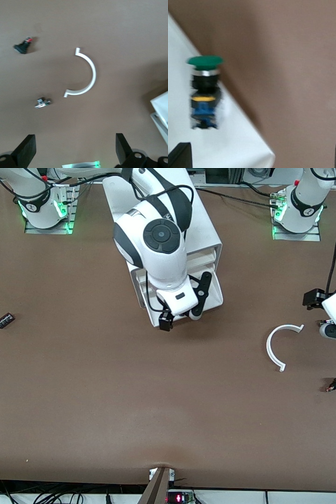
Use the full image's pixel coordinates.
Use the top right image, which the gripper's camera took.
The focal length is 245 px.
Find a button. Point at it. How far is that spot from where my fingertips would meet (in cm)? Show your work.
Where the fingertips would meet: pixel (266, 150), depth: about 16.4 cm
Button: pixel (204, 92), depth: about 26.9 cm
Forward = object depth - fingertip depth = 26.9 - 16.4 = 10.5 cm
Right of the fingertips: about -7.4 cm
Down from the fingertips: about -2.6 cm
Straight-line distance = sqrt(forward^2 + right^2 + down^2) = sqrt(10.5^2 + (-7.4)^2 + (-2.6)^2) = 13.1 cm
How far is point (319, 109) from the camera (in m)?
0.39
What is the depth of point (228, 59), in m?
0.38
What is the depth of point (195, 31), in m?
0.37
